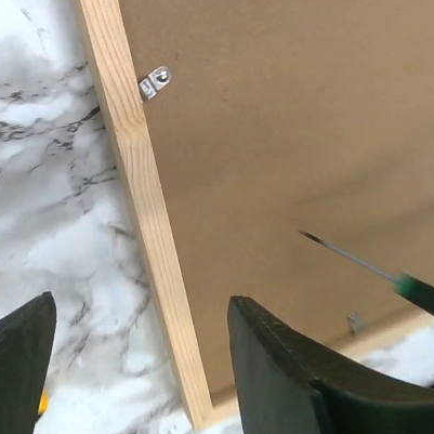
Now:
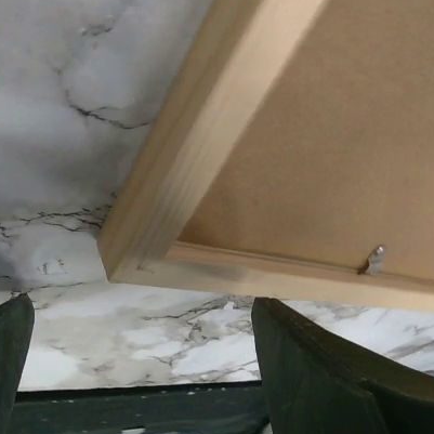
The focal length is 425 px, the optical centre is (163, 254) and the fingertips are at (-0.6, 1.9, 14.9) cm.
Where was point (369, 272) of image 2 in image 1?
[356, 331]
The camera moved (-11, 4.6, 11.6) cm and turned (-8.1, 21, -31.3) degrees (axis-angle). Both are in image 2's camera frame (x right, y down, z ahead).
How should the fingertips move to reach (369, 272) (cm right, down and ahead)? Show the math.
Match in image 1: (356, 331)
Lens distortion: small
Without the rotation = (356, 331) rotated by (8.1, -21, 31.3) degrees = (148, 310)
Disparity in x = 148 - 369 = -221 px
Pixels from centre = 148 - 163 = -15 px
Depth = (focal length · move right - pixels from centre · move ahead) / disparity = (425 · (-11) - (-15) · 11.6) / (-221) = (-4675 - (-174)) / (-221) = -4501 / (-221) = 20.4 cm
Right of the camera = (x - centre x) · depth / focal length = (369 - 163) · 20.4 / 425 = 9.9 cm
Down from the camera = (y - centre y) · depth / focal length = (272 - 254) · 20.4 / 425 = 0.9 cm
From the fingertips = (right, down, depth) - fingertips = (9.9, 0.9, 20.4) - (-0.6, 1.9, 14.9) = (10.5, -1.0, 5.5) cm
Between the fingers? no
